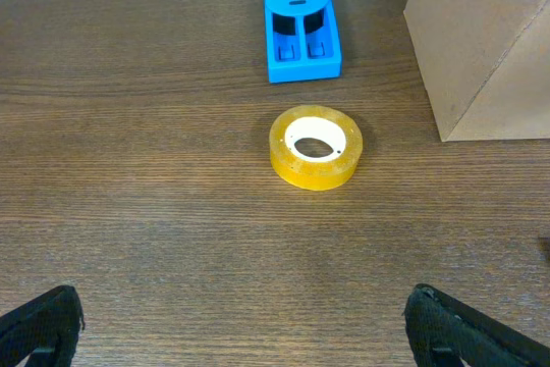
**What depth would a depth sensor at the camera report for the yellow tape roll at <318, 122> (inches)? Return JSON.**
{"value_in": 8.3}

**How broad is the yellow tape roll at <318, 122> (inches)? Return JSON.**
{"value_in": 2.2}

